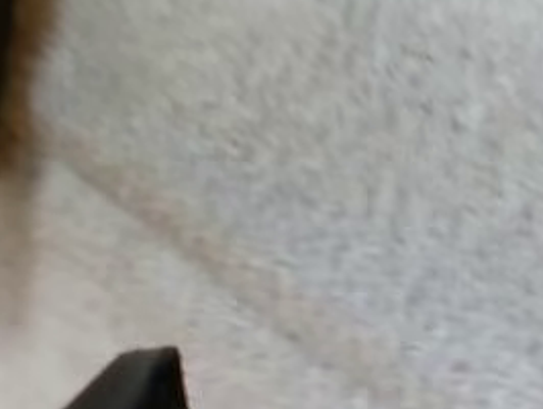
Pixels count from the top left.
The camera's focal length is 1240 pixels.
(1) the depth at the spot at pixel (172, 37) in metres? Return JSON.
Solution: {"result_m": 0.303}
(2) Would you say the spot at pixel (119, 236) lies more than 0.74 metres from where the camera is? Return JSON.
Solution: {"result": false}
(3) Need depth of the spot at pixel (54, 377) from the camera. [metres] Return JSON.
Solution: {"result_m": 0.369}
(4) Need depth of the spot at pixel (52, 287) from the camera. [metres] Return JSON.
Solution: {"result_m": 0.363}
